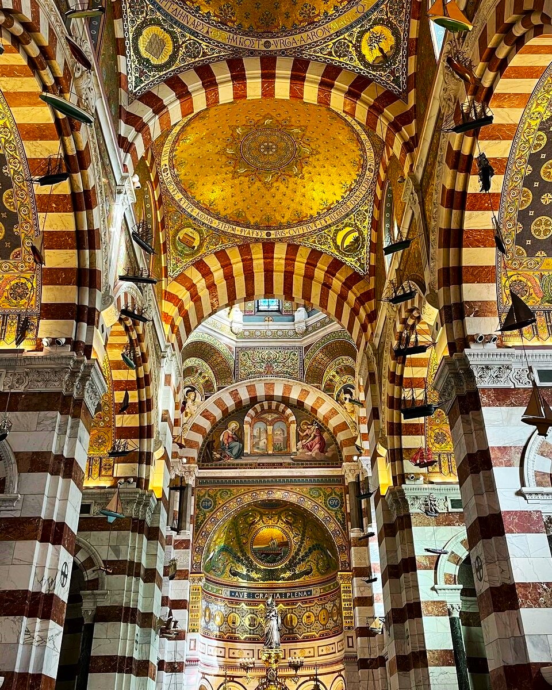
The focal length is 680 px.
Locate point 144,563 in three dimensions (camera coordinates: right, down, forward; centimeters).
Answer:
(-225, 374, 1172)

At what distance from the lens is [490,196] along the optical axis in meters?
8.51

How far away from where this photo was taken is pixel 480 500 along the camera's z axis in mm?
7691

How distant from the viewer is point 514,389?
8164mm

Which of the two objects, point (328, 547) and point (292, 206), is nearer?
point (292, 206)

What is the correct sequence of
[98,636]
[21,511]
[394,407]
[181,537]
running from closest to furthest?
[21,511] < [98,636] < [394,407] < [181,537]

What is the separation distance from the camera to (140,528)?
38.6ft

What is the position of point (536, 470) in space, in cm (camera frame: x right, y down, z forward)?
(295, 142, 774)

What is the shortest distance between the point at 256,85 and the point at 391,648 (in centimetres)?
988

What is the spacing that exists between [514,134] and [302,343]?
13362mm

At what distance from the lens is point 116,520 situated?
11742mm

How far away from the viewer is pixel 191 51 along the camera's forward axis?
10.9 m

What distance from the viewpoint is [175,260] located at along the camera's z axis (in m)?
14.4

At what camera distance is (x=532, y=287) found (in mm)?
8945

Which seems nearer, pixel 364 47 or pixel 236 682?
pixel 364 47

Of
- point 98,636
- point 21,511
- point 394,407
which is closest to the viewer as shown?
point 21,511

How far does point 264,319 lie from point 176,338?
747 centimetres

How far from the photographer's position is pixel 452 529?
11883mm

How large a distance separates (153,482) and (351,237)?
20.7 feet

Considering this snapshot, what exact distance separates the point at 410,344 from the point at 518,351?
3.34m

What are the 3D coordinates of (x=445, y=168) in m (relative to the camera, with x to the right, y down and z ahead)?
(2.14, -2.24, 8.66)

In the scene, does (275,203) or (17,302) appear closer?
(17,302)

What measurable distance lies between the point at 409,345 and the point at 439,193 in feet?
10.9
